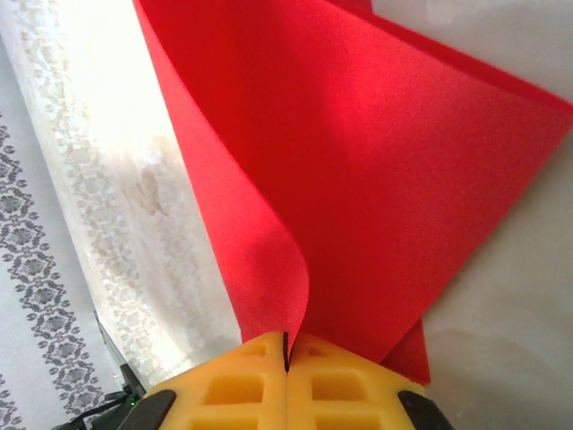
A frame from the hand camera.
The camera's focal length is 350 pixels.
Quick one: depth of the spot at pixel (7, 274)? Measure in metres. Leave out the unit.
0.608

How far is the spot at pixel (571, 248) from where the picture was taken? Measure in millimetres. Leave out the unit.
52

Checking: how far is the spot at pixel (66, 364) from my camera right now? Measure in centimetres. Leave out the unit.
68.1

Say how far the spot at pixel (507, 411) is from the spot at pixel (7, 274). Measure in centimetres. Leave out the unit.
75.9

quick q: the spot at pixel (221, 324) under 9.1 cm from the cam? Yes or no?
no

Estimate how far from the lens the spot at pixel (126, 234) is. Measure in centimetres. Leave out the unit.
27.5

